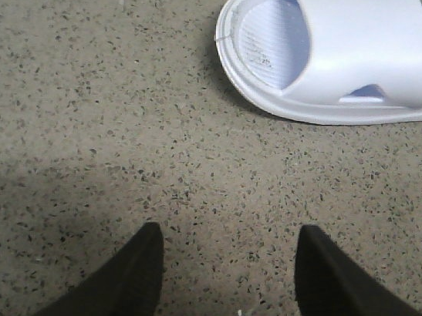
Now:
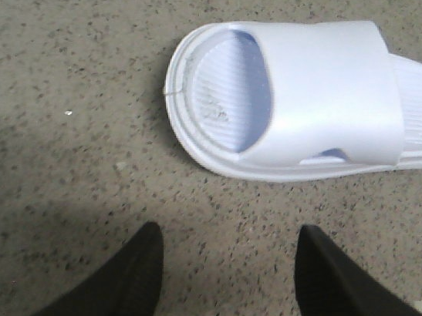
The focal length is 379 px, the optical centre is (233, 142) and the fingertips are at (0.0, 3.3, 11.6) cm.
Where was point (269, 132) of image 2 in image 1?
[308, 69]
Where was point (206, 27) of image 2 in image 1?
out of view
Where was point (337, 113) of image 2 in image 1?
[371, 51]
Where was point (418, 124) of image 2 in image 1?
out of view
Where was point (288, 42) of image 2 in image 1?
out of view
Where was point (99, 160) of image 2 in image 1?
[163, 99]
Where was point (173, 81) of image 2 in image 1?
[222, 28]
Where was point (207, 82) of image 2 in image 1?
[251, 34]
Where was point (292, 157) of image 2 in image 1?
[331, 93]
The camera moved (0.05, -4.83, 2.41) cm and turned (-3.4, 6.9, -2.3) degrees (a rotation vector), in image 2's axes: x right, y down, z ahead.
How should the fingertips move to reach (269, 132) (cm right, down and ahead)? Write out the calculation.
Same point in image 1: (308, 69)
Lens distortion: small
Without the rotation = (308, 69) rotated by (3.4, -6.9, 2.3) degrees = (265, 49)
Disparity in y = 49 - 132 = -83 px
Pixels from centre = 49 - 142 = -93 px
Depth = (focal length × move down - pixels from centre × move ahead) / disparity = (379 × (-4.83) - (-93) × 2.41) / (-83) = (-1830.57 - (-224.13)) / (-83) = -1606.44 / (-83) = 19.4 cm
Right of the camera = (x - centre x) × depth / focal length = (269 - 233) × 19.4 / 379 = 1.8 cm
Down from the camera = (y - centre y) × depth / focal length = (132 - 142) × 19.4 / 379 = -0.5 cm
Offset = (right, down, depth) - fingertips = (1.8, -0.5, 19.4) - (0.0, 3.3, 11.6) = (1.8, -3.8, 7.8) cm
Would closing now pinch that exact spot? no
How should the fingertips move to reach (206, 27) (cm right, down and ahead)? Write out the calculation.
Same point in image 1: out of view, so can't triangulate
Depth by eye ≈ 22.1 cm
Right of the camera = (x - centre x) × depth / focal length = (206 - 233) × 22.1 / 379 = -1.6 cm
Down from the camera = (y - centre y) × depth / focal length = (27 - 142) × 22.1 / 379 = -6.7 cm
Offset = (right, down, depth) - fingertips = (-1.6, -6.7, 22.1) - (0.0, 3.3, 11.6) = (-1.6, -10.0, 10.5) cm
Would closing now pinch that exact spot? no
